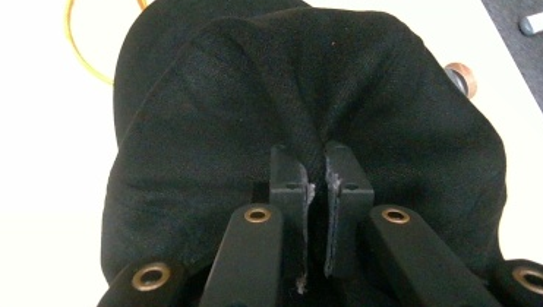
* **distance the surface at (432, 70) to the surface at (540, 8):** 1.490 m
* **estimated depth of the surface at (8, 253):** 0.281 m
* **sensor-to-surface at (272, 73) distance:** 0.120 m
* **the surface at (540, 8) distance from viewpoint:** 1.184 m
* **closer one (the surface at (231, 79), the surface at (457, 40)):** the surface at (231, 79)
